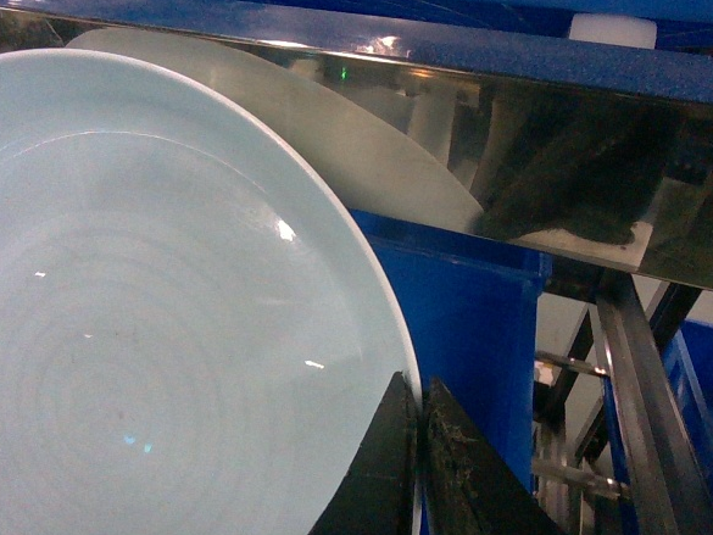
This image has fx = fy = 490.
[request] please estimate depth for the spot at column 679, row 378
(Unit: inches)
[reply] 34.5
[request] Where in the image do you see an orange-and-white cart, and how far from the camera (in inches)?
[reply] not found
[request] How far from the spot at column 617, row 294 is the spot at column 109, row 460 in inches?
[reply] 33.6
